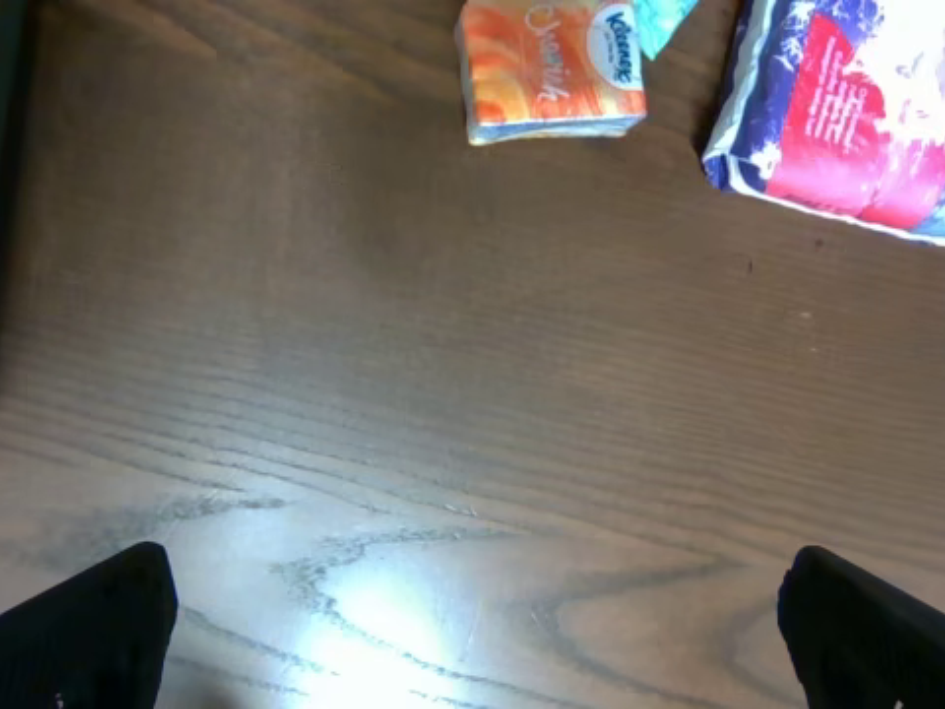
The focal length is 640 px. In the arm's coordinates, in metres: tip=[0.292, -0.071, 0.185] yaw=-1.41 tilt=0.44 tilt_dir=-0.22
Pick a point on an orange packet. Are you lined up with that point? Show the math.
Orange packet: pixel (550, 50)
Spot straight below the gripper: (396, 408)
Offset right in the picture ≈ 0.057 m
Offset up in the picture ≈ 0.145 m
Picture right, in the arm's axes = (cos(yaw), sin(yaw)) = (cos(-1.41), sin(-1.41)) = (0.160, -0.987)
Picture up, in the arm's axes = (-sin(yaw), cos(yaw)) = (0.987, 0.160)
Move = offset right × picture right + offset up × picture up = 0.057 × (0.160, -0.987) + 0.145 × (0.987, 0.160) = (0.152, -0.033) m
Target = tip + move = (0.292, -0.071) + (0.152, -0.033) = (0.444, -0.104) m
Distance to move = √(0.152² + (-0.033)²) = 0.156 m
Lined up (within 0.02 m)? 0.156 ≥ 0.02, so no
